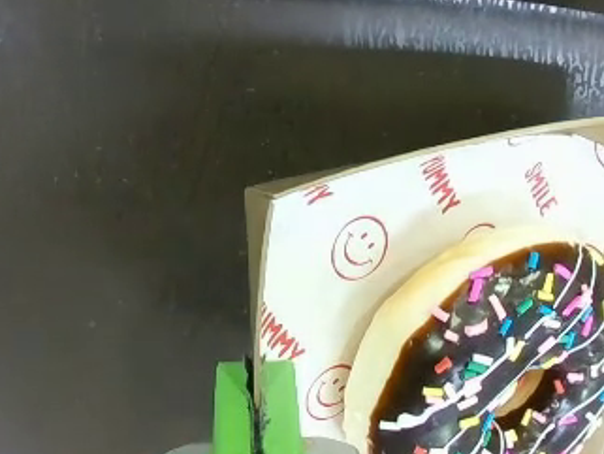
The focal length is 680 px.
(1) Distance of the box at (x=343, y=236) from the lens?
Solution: approximately 6.1 inches
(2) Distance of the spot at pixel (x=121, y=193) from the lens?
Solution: approximately 8.6 inches
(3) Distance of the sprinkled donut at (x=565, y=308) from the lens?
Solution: approximately 6.8 inches
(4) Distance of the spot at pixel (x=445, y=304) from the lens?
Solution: approximately 6.3 inches
